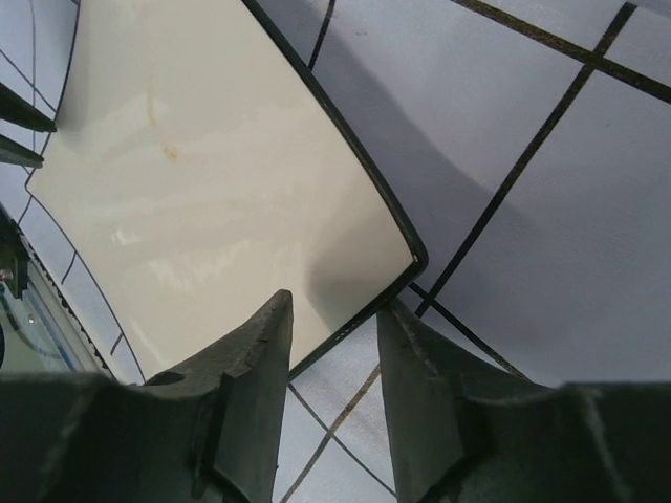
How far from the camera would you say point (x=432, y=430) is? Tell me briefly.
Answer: Close to 6.6 cm.
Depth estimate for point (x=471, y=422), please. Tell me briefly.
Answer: About 4.8 cm.
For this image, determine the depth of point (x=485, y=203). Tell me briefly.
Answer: 12.4 cm, roughly.
